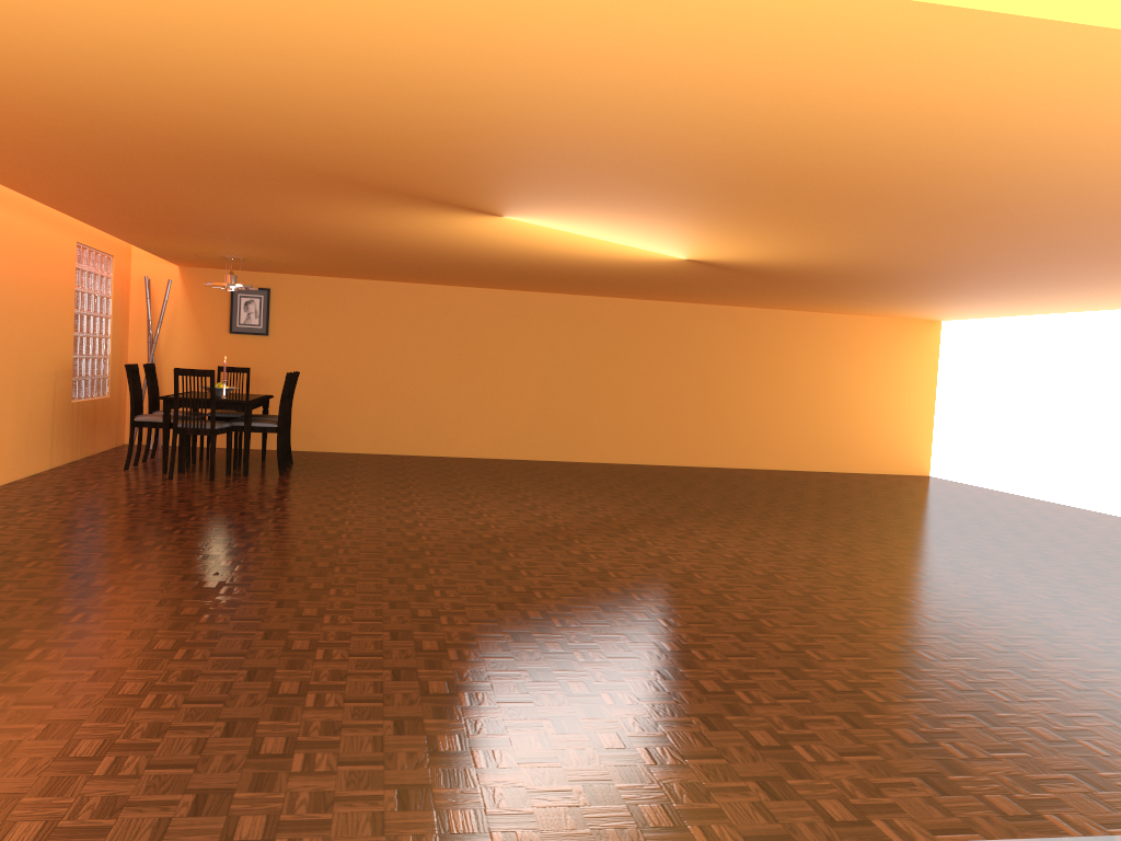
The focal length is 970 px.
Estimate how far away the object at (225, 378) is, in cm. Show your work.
Edge pixels: (225, 355), (225, 397)
Real span ≈ 34.8 cm
Apparent span = 397 − 355 = 42 px
Depth = focal length × real span / apparent span = 970 × 34.8 / 42 = 803.7 cm
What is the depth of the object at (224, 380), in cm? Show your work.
Edge pixels: (225, 355), (225, 399)
Real span ≈ 33.8 cm
Apparent span = 399 − 355 = 44 px
Depth = focal length × real span / apparent span = 970 × 33.8 / 44 = 745.1 cm
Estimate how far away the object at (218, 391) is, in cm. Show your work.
Edge pixels: (194, 389), (239, 393)
Real span ≈ 36.3 cm
Apparent span = √((239 − 194)² + (393 − 389)²) = 45 px
Depth = focal length × real span / apparent span = 970 × 36.3 / 45 = 782.5 cm
